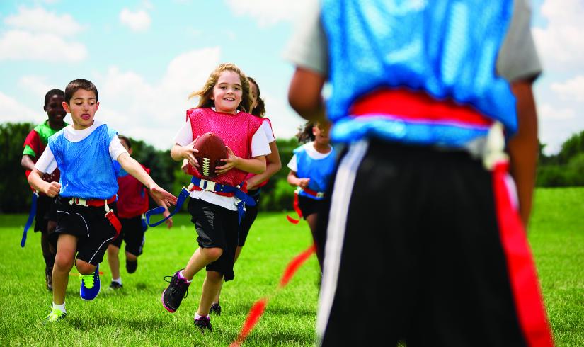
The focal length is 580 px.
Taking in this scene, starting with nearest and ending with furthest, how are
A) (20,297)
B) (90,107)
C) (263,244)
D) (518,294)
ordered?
(518,294)
(90,107)
(20,297)
(263,244)

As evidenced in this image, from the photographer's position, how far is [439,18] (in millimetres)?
1745

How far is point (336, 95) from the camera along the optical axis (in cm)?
187

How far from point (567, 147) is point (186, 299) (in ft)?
260

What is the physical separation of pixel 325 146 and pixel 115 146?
9.48 ft

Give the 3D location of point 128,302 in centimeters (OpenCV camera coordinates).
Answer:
(-191, 150, 674)

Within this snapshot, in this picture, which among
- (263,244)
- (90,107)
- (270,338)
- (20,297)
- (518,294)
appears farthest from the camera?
(263,244)

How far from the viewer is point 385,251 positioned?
169 cm

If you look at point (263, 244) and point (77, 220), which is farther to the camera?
point (263, 244)

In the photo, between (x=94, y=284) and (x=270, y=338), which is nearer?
(x=270, y=338)

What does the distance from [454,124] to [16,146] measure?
4404cm

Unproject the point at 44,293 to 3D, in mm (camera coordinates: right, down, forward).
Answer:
(-3219, 1559, 7516)

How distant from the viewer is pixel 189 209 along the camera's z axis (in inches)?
205

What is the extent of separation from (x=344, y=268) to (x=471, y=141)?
1.75 ft

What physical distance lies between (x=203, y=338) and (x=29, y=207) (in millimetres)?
41719

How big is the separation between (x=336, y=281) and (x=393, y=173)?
37cm

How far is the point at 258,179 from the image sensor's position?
5.95 m

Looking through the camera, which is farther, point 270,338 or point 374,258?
point 270,338

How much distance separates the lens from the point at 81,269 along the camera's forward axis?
5539 millimetres

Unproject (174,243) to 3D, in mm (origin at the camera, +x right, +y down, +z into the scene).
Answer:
(-3374, 2002, 16609)

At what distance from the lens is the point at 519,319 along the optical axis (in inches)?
64.2

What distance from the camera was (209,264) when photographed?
16.6 feet

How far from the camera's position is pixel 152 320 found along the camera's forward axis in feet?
18.6
